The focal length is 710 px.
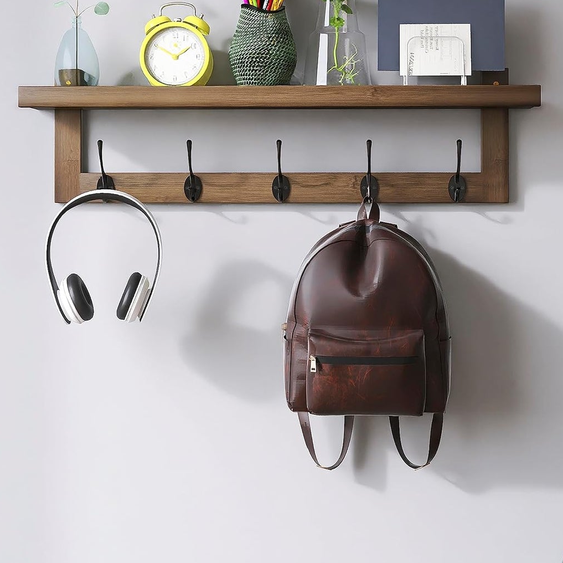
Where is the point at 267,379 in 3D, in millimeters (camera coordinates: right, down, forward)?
(-26, 176, 1266)

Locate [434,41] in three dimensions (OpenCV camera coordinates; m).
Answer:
(0.25, -0.40, 1.19)

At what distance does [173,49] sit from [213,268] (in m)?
0.38

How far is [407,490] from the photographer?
125 cm

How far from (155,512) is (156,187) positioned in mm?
578

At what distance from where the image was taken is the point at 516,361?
1256 millimetres

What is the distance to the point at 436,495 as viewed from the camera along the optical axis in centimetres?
125

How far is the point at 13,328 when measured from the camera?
128 cm

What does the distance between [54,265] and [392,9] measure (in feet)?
2.39

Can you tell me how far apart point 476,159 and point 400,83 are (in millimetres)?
190

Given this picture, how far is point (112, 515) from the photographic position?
1.26 meters

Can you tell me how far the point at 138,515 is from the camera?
4.12 feet

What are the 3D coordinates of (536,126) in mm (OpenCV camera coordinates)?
(452, -275, 1272)

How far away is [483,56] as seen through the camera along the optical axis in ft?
3.92

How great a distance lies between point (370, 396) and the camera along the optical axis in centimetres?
108

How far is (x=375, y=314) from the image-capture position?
1105 millimetres

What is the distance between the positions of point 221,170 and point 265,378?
15.0 inches

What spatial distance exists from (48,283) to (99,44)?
438mm
